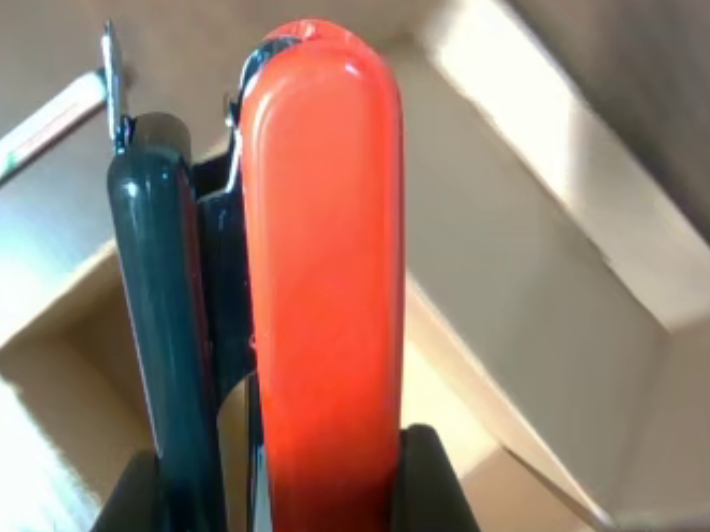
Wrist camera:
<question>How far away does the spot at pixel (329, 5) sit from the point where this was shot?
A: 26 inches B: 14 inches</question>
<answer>B</answer>
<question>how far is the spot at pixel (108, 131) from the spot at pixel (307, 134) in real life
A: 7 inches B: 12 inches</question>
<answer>B</answer>
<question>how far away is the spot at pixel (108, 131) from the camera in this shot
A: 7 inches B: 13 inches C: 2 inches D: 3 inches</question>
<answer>B</answer>
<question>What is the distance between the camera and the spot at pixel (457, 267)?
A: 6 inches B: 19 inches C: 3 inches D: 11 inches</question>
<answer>D</answer>
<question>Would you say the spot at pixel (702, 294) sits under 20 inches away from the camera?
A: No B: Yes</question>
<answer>B</answer>
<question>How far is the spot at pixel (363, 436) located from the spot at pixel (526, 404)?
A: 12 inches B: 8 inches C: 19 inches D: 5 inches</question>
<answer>B</answer>
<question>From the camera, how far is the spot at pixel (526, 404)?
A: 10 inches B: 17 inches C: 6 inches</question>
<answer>A</answer>
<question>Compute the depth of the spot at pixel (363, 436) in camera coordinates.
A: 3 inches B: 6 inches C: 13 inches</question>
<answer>A</answer>
